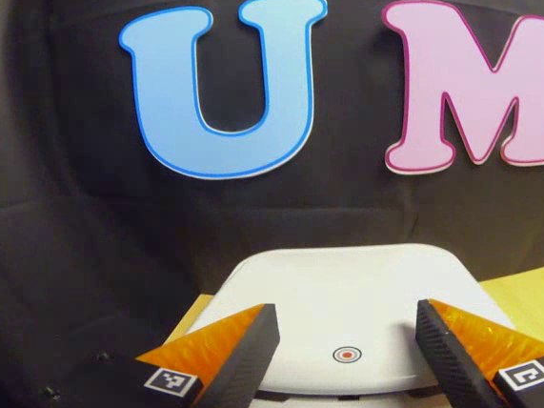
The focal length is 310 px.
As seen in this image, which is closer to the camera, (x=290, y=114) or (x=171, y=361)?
(x=171, y=361)

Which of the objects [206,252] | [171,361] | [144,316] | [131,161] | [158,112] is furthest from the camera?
[144,316]

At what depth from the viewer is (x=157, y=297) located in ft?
2.177

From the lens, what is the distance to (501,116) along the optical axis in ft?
1.203

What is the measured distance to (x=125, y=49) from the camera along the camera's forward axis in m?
0.407

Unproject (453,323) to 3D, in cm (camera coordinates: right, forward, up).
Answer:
(7.5, 10.7, -6.4)

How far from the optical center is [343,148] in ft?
1.467

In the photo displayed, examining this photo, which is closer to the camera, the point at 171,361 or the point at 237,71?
the point at 171,361

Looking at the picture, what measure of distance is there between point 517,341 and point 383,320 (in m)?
0.100

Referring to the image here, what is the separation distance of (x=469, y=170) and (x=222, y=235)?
455mm

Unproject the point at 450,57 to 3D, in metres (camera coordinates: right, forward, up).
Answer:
(0.257, 0.345, 0.247)

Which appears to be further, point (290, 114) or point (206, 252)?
point (206, 252)

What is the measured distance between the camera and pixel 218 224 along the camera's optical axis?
540 mm

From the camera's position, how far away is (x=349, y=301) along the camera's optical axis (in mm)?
200

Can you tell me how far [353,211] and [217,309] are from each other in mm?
350

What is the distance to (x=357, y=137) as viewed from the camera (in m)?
0.437

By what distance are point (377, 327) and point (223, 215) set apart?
0.397m

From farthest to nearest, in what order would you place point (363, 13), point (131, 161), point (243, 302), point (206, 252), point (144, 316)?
point (144, 316)
point (206, 252)
point (131, 161)
point (363, 13)
point (243, 302)

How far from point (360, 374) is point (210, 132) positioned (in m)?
0.411

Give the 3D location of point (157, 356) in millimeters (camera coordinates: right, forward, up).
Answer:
(-48, 99, -67)

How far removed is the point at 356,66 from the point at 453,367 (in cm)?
43.2

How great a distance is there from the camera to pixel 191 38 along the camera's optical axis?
38.8 centimetres

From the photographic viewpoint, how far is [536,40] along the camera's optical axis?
0.285 meters
